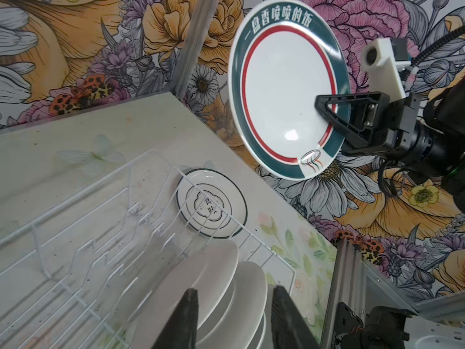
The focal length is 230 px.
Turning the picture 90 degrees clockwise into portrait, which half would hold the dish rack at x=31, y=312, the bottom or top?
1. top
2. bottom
1.
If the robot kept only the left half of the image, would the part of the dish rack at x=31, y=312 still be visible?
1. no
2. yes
2.
